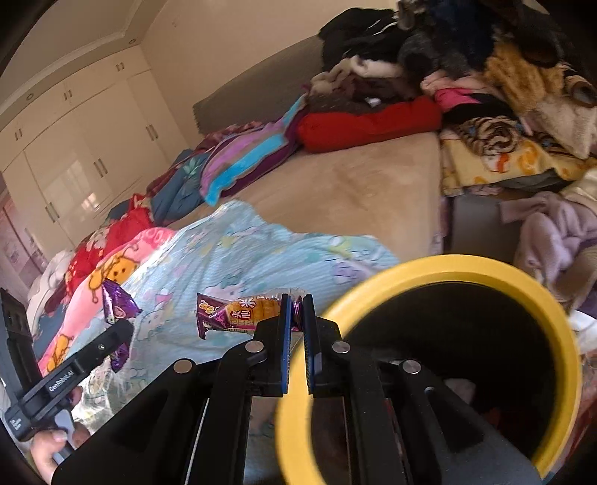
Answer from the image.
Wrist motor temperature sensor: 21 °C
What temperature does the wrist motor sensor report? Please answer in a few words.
21 °C
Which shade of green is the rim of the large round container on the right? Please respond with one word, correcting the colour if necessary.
Yellow
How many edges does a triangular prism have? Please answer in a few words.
Nine edges
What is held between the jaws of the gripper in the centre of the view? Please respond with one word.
Wrapper
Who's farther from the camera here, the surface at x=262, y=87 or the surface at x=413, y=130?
The surface at x=262, y=87.
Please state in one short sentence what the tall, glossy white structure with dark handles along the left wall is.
It is a wardrobe.
